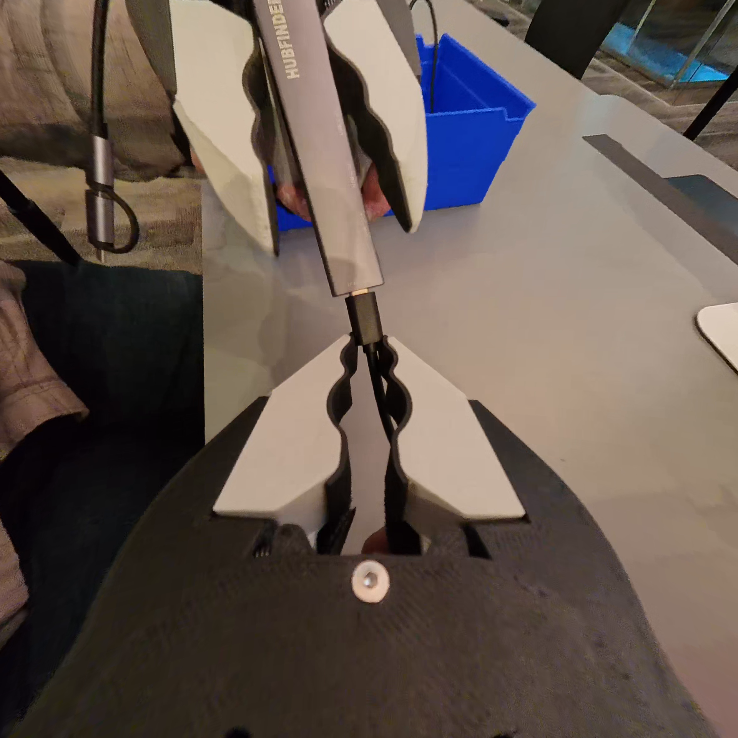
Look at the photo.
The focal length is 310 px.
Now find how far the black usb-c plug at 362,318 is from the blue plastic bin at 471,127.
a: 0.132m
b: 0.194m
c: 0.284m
c
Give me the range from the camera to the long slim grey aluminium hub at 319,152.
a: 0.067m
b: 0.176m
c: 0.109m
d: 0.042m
c
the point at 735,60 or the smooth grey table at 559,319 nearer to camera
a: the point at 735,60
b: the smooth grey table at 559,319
b
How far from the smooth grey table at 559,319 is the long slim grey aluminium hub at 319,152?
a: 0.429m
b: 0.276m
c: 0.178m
b
